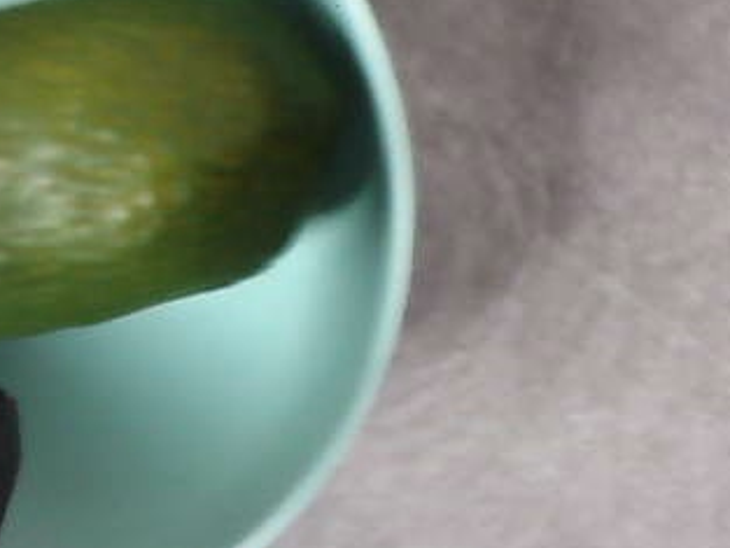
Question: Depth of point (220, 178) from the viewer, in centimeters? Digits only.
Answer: 15

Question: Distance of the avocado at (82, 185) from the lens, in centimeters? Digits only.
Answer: 14

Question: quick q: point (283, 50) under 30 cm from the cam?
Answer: yes

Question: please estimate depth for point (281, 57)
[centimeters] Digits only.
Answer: 15

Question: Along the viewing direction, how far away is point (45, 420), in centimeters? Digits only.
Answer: 18

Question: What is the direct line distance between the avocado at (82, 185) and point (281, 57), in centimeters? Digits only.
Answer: 3

